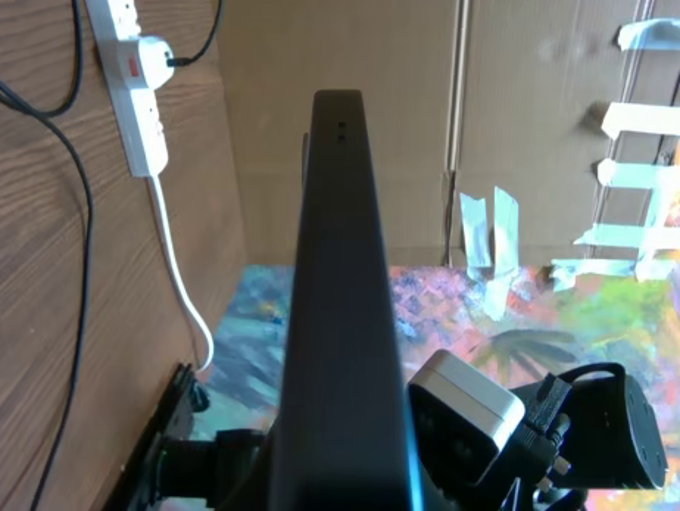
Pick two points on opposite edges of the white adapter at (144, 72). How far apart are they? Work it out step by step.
True size ≈ 6.5 cm
Endpoints: (108, 82), (169, 66)
Size in the image = √((169 - 108)² + (82 - 66)²) = 63 px
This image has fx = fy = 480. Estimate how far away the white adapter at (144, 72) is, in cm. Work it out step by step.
Distance from the camera = focal length · true size / size in the image = 480 · 6.5 / 63 = 49.5 cm
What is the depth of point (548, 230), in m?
1.012
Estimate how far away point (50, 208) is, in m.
0.416
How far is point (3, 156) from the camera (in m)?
0.363
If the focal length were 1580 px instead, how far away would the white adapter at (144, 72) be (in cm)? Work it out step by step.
Distance from the camera = focal length · true size / size in the image = 1580 · 6.5 / 63 = 163.0 cm
